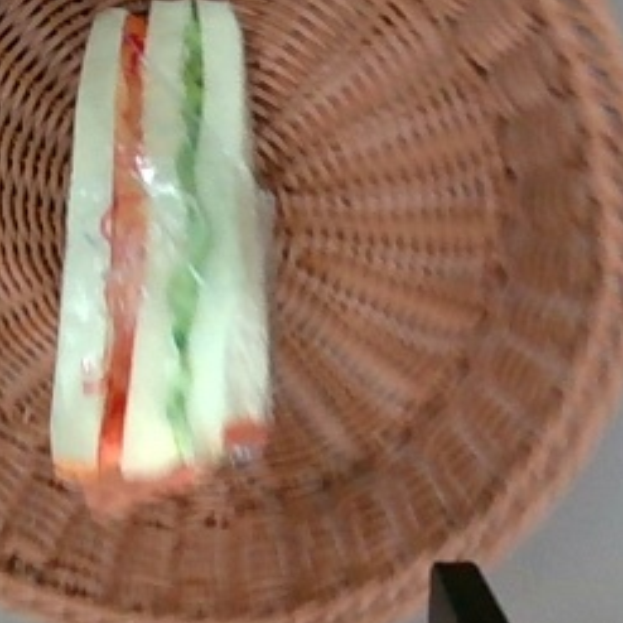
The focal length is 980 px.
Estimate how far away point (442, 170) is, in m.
0.329
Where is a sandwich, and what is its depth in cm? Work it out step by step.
Position in the image: (155, 250)
Edge pixels: (64, 256), (266, 256)
Apparent size = 266 - 64 = 202 px
Actual size ≈ 5.6 cm
Depth = focal length × actual size / apparent size = 980 × 5.6 / 202 = 27.2 cm
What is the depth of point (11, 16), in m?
0.334
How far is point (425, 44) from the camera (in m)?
0.322
